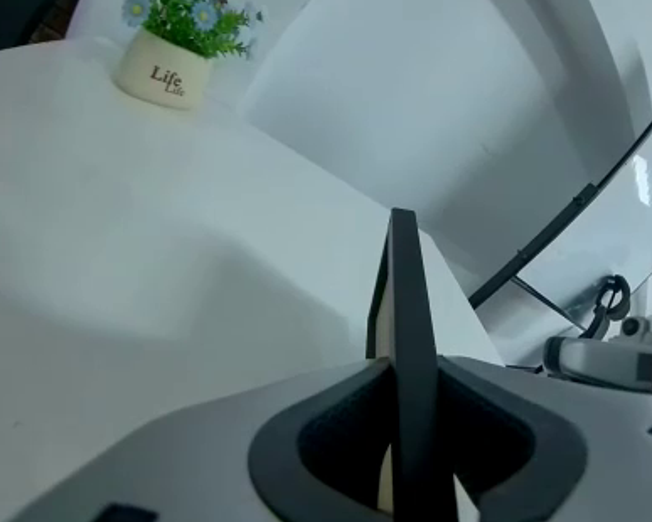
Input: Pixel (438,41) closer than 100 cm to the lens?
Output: Yes.
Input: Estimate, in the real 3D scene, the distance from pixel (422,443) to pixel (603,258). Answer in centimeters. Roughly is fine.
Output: 102 cm.
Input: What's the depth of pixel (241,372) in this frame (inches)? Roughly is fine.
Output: 6 in.
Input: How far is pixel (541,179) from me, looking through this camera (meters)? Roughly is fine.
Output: 0.65 m.
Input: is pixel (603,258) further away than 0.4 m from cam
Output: Yes.
